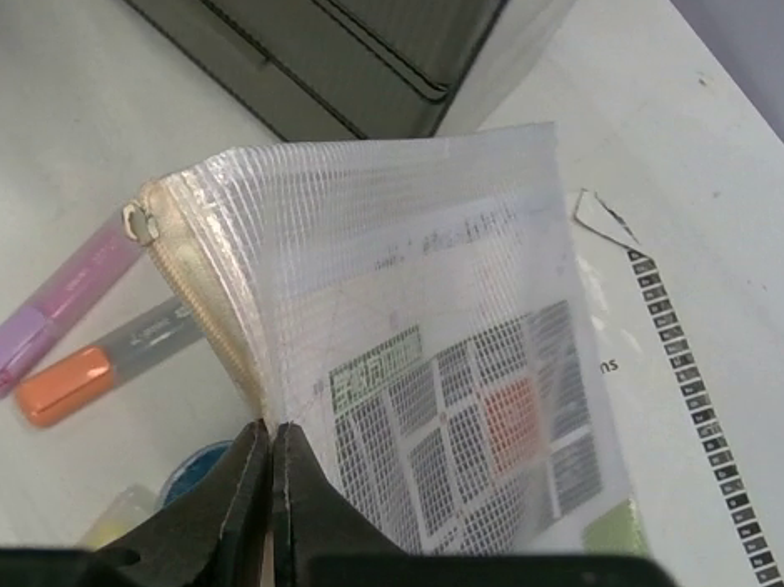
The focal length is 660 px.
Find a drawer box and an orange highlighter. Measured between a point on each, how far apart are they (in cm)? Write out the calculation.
Drawer box: at (351, 25), depth ≈ 26.4 cm
Orange highlighter: at (94, 367), depth ≈ 30.7 cm
Offset in the image plane ≈ 18.2 cm
Depth offset = 30.7 - 26.4 = 4.3 cm
Distance = √(offset in the image plane² + depth offset²) = √(18.2² + 4.3²) = 18.7 cm
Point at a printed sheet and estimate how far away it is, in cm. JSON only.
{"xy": [701, 376], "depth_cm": 36.4}
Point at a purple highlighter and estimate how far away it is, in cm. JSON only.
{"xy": [50, 316], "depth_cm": 31.3}
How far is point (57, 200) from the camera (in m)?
0.343
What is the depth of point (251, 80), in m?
0.342
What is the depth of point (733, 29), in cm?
41.3
